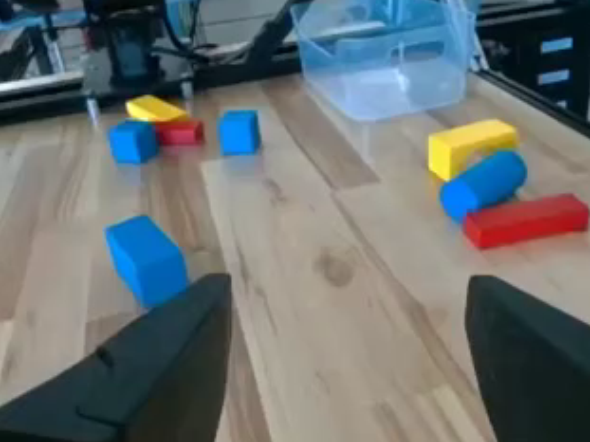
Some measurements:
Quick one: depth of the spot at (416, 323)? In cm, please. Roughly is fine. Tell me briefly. 34 cm, roughly.
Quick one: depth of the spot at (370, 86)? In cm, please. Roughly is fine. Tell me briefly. 57 cm, roughly.
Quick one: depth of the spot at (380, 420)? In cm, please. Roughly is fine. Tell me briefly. 28 cm, roughly.
